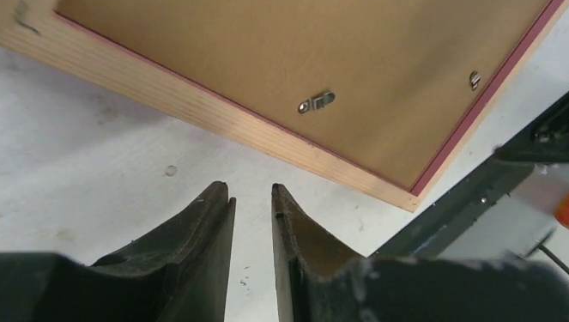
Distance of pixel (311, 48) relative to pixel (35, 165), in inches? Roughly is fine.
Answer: 5 inches
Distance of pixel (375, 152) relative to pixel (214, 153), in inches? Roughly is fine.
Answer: 5 inches
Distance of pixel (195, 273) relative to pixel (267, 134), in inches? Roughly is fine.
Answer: 5 inches
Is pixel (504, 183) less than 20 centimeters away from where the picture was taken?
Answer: no
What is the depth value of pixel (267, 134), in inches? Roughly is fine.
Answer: 8 inches
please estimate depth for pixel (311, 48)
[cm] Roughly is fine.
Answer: 19 centimeters
